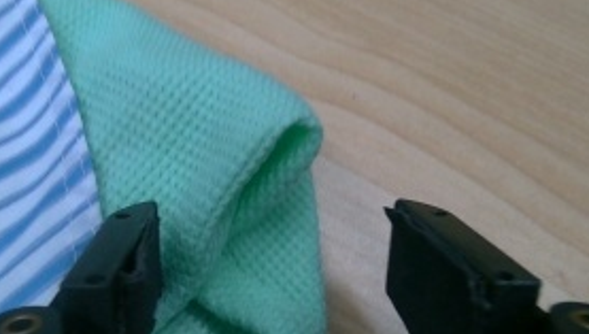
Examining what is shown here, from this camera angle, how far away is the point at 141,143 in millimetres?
108

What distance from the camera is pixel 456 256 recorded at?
0.074 metres

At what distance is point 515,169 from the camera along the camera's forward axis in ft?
0.481

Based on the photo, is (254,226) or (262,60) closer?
(254,226)

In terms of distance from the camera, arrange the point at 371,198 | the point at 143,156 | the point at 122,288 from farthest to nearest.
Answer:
the point at 371,198
the point at 143,156
the point at 122,288

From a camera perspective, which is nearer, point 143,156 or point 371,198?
point 143,156

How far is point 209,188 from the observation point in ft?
0.330

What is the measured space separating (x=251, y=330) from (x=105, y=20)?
0.309ft

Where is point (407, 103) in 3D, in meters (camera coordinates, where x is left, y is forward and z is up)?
(-0.035, 0.153, 0.020)

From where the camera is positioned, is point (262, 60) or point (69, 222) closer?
point (69, 222)

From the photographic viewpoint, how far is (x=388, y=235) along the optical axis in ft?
0.425

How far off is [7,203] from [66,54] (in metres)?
0.045

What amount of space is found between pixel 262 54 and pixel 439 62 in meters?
0.059

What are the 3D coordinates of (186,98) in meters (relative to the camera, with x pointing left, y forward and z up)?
(0.026, 0.109, 0.016)

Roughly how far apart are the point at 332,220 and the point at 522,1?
116mm

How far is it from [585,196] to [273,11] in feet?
0.370

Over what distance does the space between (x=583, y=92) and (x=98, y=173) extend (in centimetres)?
15.4

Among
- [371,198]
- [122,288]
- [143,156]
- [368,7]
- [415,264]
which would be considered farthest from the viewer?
[368,7]

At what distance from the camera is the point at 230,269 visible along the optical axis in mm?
109

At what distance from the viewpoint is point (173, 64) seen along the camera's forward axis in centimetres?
11.5

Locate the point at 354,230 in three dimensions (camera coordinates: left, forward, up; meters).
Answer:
(-0.016, 0.128, -0.018)

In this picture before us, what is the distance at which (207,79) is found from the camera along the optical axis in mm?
111

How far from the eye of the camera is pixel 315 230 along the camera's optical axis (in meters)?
0.121
